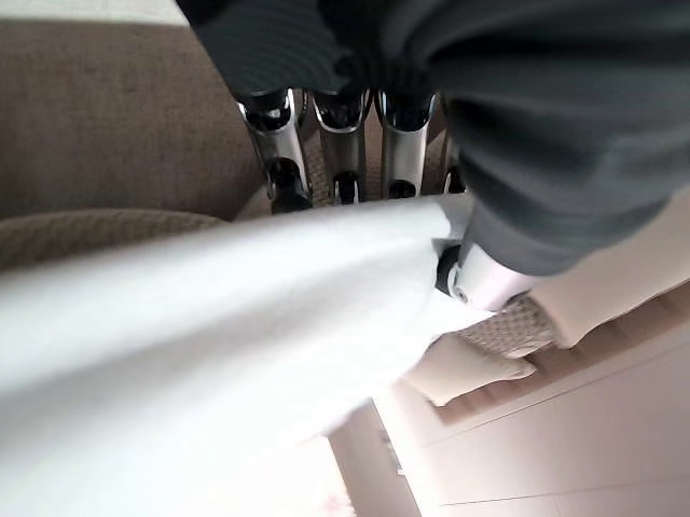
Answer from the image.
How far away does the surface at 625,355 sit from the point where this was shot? 102.6 cm
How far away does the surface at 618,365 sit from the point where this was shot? 104.7 cm
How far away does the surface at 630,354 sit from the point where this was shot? 101.9 cm
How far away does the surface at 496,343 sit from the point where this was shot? 110.5 cm
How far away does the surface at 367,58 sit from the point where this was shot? 13.4 cm
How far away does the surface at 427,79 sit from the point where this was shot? 12.6 cm
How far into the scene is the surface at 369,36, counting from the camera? 12.4 cm
